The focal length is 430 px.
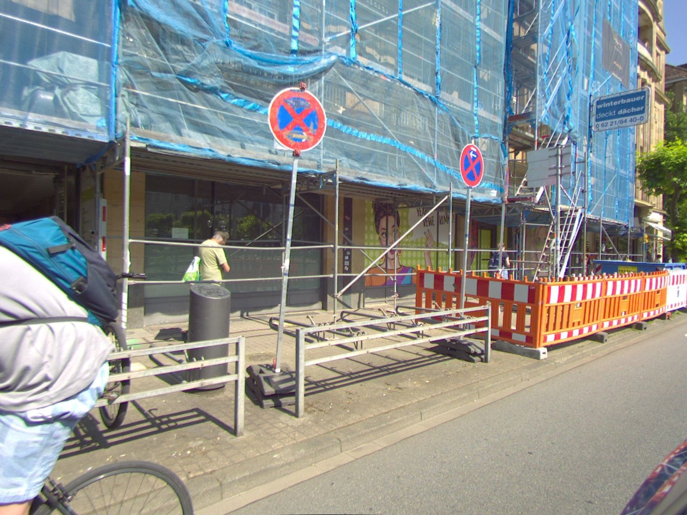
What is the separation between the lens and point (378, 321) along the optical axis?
8.57 metres

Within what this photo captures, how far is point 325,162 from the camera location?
7050 mm

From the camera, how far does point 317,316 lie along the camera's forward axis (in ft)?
29.0

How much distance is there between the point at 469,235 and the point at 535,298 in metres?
5.83

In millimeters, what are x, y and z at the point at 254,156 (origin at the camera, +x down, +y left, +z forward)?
(-1424, 1315, 6220)

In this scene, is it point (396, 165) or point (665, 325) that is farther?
point (665, 325)

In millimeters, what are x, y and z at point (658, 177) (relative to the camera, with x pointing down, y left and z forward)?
(-3264, -13276, 18336)

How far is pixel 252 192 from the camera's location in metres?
8.68

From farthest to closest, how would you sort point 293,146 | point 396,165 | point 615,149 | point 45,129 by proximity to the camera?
1. point 615,149
2. point 396,165
3. point 45,129
4. point 293,146

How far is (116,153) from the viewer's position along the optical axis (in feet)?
18.3

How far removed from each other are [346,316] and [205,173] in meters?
3.99

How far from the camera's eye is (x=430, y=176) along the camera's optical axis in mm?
8832

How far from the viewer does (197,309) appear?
4048 millimetres

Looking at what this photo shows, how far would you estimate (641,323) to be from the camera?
8.92m

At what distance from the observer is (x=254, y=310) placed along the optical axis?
865 centimetres

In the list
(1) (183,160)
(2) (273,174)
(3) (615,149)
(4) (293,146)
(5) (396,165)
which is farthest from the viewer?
(3) (615,149)

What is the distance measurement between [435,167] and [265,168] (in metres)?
3.94

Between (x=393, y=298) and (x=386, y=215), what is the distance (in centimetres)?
214

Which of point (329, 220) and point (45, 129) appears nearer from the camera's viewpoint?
point (45, 129)

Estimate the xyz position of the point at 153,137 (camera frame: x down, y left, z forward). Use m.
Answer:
(-1.46, 2.39, 5.27)

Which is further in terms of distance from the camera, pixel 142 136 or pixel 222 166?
pixel 222 166

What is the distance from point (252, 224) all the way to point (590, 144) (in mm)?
12313

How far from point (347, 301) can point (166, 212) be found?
4.50 m
